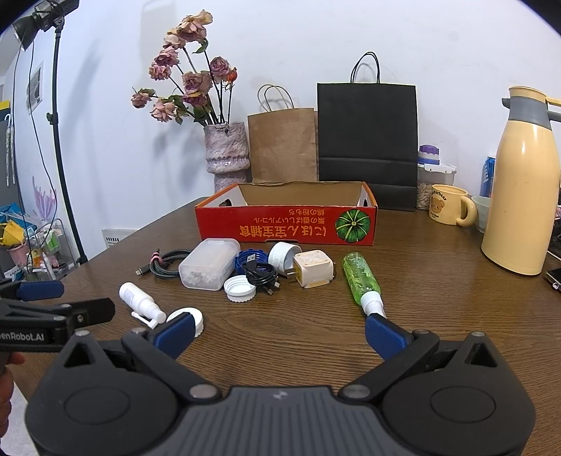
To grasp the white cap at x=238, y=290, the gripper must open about 0.031 meters.
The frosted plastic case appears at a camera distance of 0.326 meters.
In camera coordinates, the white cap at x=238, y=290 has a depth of 0.307 meters.
